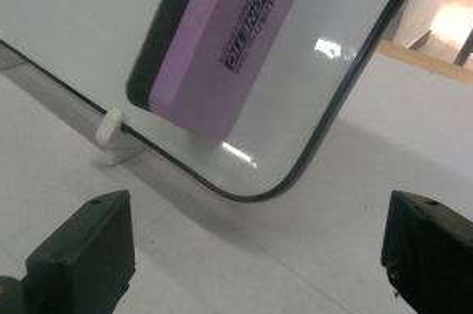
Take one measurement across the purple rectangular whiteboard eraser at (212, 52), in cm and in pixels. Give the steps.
Physical size ≈ 5.3 cm
Edge pixels: (153, 24), (257, 74)
Apparent size = √((257 - 153)² + (74 - 24)²) = 115 px
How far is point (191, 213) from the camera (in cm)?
20.0
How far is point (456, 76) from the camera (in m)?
0.408
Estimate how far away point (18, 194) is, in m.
0.201
